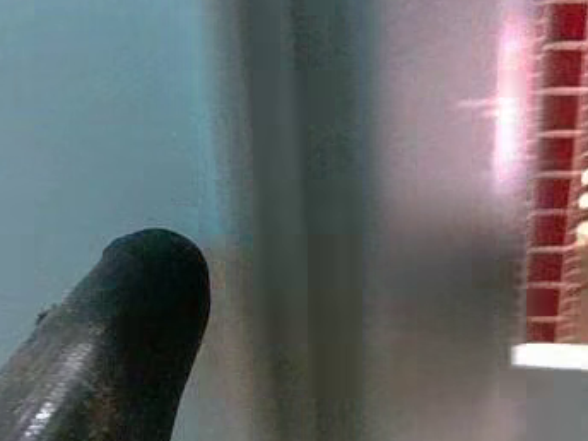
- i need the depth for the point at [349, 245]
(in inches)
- 4.5in
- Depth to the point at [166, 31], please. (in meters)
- 0.097m
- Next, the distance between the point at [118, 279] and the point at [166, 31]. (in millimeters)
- 36mm
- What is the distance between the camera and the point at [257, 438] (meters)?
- 0.122m
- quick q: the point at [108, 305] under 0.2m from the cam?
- yes
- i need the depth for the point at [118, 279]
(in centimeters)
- 8.3cm
